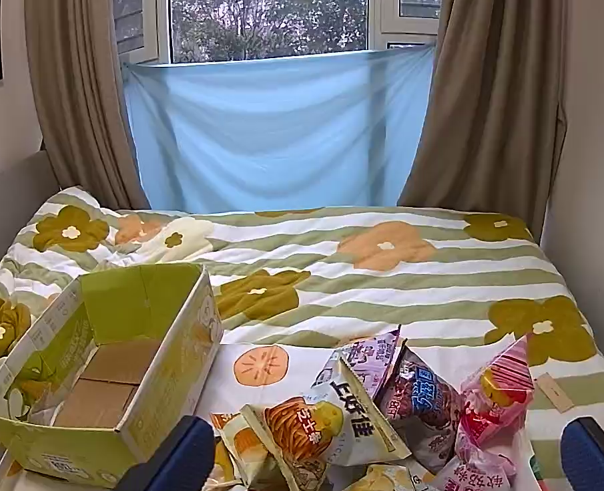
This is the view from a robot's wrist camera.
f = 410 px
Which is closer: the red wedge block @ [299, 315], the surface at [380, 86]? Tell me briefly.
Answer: I'd need a view that shows the red wedge block, and this one doesn't.
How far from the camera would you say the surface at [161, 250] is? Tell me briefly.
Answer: Maybe 1.32 m.
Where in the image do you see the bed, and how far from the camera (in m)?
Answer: [385, 263], 1.13 m
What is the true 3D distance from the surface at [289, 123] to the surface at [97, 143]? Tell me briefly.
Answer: About 0.83 m apart.
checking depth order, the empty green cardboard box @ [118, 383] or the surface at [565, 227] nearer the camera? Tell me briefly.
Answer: The empty green cardboard box @ [118, 383], I think.
